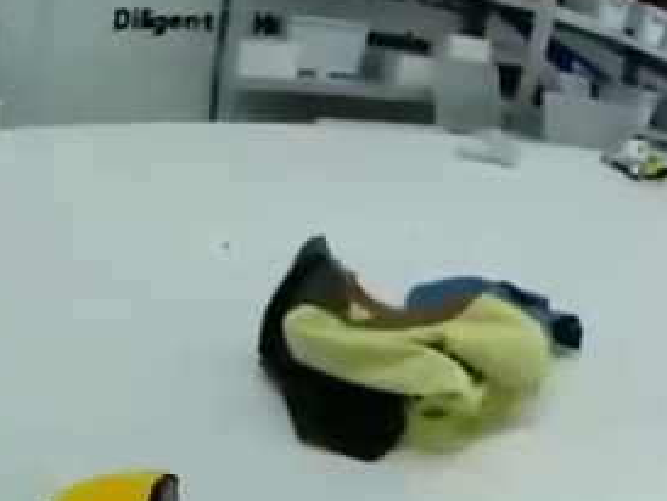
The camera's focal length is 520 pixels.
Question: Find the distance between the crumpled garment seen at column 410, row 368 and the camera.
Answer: 30.3 cm

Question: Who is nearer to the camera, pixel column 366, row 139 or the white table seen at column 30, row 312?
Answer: the white table seen at column 30, row 312

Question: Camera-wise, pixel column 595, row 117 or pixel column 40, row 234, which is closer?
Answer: pixel column 40, row 234

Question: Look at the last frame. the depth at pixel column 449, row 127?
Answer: 220.6 cm

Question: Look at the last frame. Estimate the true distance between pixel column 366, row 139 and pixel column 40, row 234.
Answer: 71.2 cm

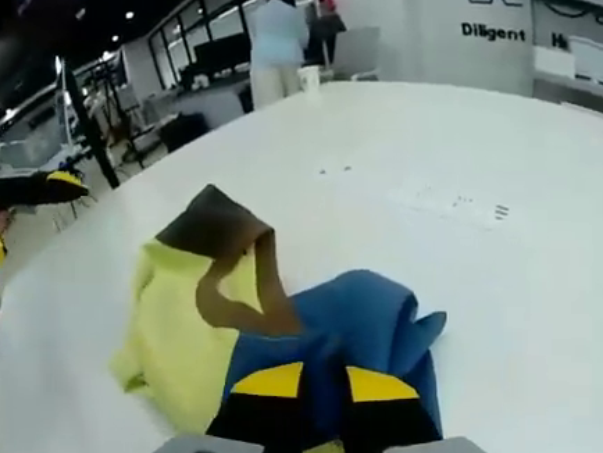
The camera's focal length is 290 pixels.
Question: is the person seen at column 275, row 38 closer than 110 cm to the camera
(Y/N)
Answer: N

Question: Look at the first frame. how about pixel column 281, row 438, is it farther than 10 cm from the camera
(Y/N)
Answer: Y

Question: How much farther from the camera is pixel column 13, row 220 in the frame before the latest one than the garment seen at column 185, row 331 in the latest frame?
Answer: 39.6 cm

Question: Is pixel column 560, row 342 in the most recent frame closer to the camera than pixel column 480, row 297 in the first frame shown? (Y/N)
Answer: Y

